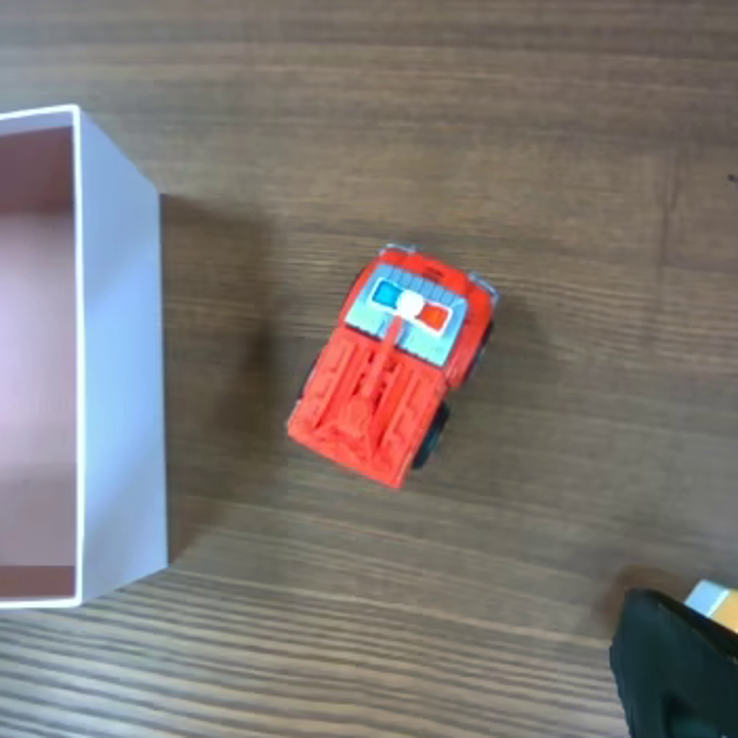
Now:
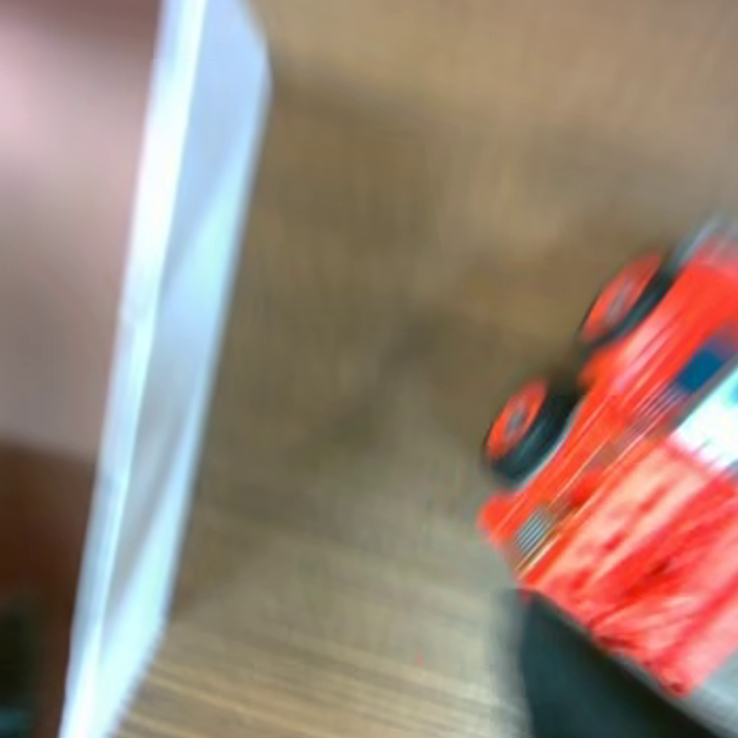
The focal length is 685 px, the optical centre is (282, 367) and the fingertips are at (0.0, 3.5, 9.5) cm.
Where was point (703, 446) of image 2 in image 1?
[360, 322]
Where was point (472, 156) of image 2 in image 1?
[283, 234]
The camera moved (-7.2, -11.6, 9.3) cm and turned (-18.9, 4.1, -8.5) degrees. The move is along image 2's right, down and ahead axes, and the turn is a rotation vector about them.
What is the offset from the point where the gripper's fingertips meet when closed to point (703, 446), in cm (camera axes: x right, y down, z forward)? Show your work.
In image 1: (360, 322)
Lens distortion: small
Corrected for the turn = (360, 322) rotated by (18.9, -4.1, 8.5) degrees = (338, 93)
Shift in x = 338 - 703 = -365 px
Pixels from centre = 338 - 282 = 56 px
Depth = (focal length * move right - pixels from centre * move ahead) / shift = (685 * (-7.2) - 56 * 9.3) / (-365) = (-4932 - 520.8) / (-365) = -5452.8 / (-365) = 14.9 cm
Right of the camera = (x - centre x) * depth / focal length = (703 - 282) * 14.9 / 685 = 9.2 cm
Down from the camera = (y - centre y) * depth / focal length = (446 - 367) * 14.9 / 685 = 1.7 cm
From the fingertips = (right, down, depth) - fingertips = (9.2, 1.7, 14.9) - (0.0, 3.5, 9.5) = (9.2, -1.8, 5.4) cm
Between the fingers? no
